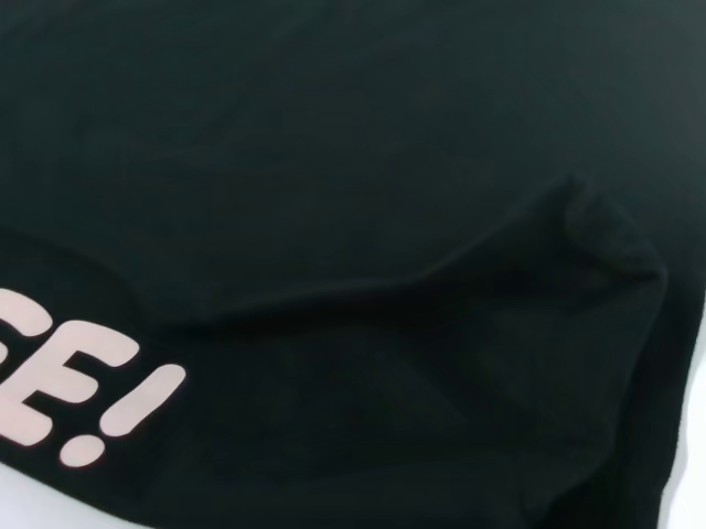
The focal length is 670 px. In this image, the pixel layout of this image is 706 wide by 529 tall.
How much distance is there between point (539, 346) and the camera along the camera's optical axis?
259mm

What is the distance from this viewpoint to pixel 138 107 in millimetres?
368

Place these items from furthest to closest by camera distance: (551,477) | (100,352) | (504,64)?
(504,64), (100,352), (551,477)

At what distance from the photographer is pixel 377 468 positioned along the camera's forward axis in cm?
22.6

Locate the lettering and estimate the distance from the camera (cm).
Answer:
(121,419), 24.1 cm

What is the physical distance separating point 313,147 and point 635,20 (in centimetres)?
22.7

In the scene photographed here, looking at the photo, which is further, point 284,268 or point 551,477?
point 284,268

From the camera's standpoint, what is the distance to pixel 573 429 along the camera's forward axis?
23.4 centimetres

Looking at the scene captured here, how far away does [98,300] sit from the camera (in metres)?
0.278

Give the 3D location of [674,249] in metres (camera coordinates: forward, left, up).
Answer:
(0.292, -0.137, 0.007)

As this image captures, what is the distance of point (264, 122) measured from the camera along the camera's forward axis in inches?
14.08

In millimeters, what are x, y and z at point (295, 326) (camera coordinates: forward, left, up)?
(264, 25, -24)

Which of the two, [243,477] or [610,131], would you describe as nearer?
[243,477]

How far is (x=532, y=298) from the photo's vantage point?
0.274 meters

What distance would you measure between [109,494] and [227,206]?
0.140 m

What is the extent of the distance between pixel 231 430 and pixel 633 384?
0.485 feet

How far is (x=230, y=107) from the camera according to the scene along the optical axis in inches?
14.45

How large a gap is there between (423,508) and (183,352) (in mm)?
109
